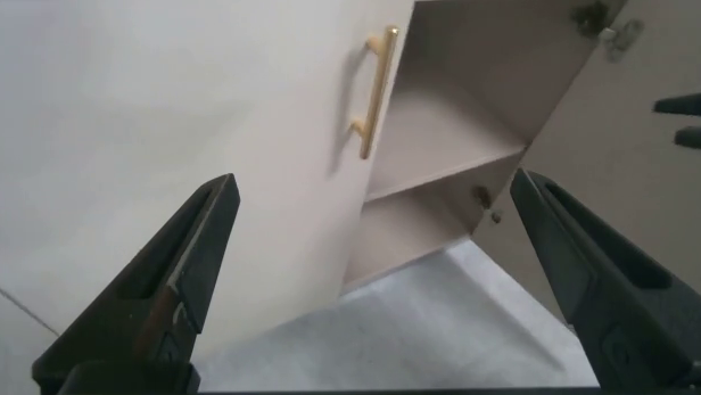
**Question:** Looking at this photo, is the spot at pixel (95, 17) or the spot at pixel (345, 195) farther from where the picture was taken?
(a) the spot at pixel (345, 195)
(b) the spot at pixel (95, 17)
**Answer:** a

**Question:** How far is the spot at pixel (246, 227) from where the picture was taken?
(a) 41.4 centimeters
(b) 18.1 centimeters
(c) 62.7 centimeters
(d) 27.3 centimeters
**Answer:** a

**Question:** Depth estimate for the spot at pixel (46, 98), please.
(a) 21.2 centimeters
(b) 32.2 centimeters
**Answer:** a

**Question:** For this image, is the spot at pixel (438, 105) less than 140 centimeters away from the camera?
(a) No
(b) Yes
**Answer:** b

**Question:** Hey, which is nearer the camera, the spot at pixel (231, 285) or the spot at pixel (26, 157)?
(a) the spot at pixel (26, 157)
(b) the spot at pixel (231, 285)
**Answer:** a

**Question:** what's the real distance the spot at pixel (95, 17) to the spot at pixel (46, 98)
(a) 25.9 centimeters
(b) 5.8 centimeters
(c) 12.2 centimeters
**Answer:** b

